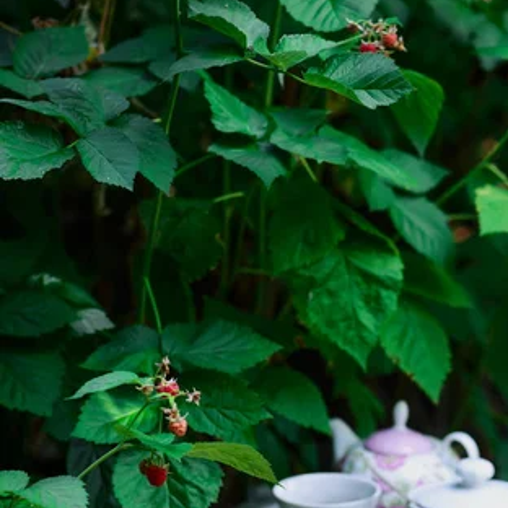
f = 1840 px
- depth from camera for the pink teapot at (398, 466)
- 159.8 cm
